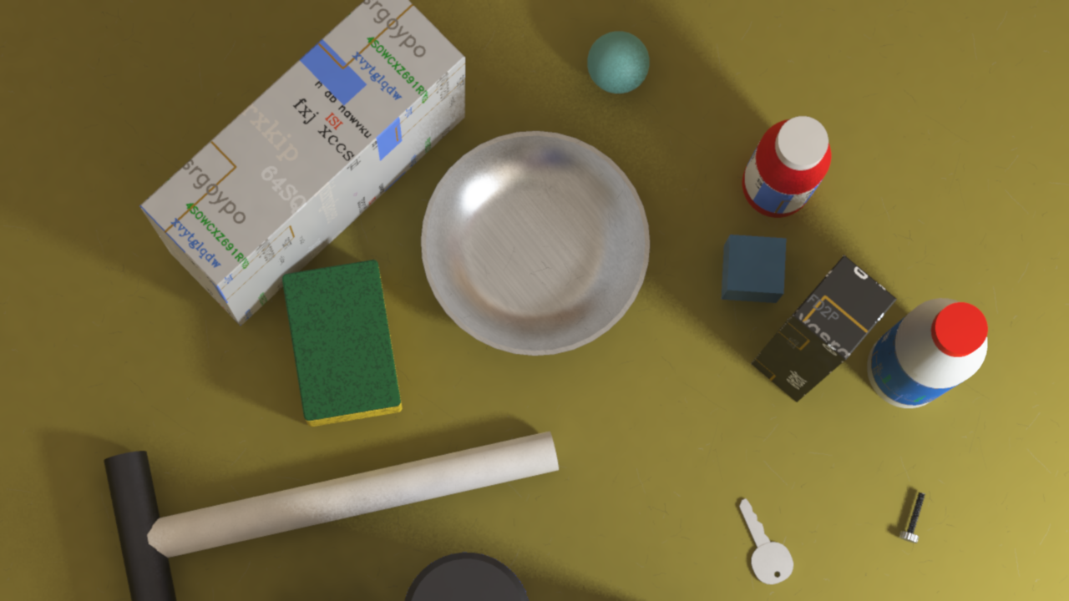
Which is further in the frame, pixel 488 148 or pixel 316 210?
pixel 488 148

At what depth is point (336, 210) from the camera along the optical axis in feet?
4.700

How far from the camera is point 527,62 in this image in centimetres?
152.1

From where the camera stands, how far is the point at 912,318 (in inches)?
54.24

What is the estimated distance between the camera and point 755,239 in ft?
4.824

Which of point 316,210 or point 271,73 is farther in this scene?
point 271,73

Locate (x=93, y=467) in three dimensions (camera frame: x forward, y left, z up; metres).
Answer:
(1.469, 0.276, -0.104)

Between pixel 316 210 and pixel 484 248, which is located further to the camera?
pixel 484 248

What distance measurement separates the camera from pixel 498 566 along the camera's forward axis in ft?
4.456

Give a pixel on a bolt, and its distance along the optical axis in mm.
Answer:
[913, 521], 1472 mm

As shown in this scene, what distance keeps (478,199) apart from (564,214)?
0.056 metres

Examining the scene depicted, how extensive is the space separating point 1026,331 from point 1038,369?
0.082 feet

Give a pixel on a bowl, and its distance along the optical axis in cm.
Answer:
[535, 243], 149.8 cm

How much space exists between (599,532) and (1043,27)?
44.1 cm

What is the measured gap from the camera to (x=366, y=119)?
1.362m

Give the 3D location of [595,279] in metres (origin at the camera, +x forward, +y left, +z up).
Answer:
(1.493, -0.039, 0.014)

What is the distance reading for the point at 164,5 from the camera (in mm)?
1520

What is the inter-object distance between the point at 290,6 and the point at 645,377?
1.093 ft

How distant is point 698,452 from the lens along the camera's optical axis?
4.864 feet
